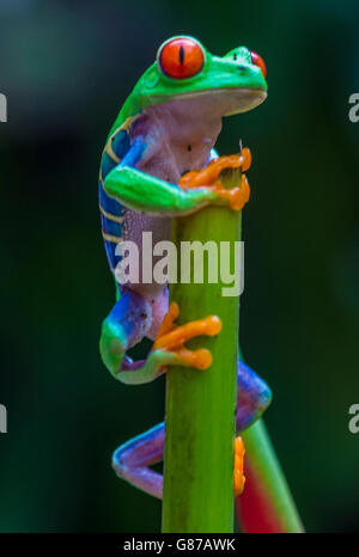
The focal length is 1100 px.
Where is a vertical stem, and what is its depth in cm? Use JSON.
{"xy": [202, 390], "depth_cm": 13.9}
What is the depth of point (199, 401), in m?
0.139
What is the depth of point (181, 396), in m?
0.141
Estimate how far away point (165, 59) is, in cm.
16.2
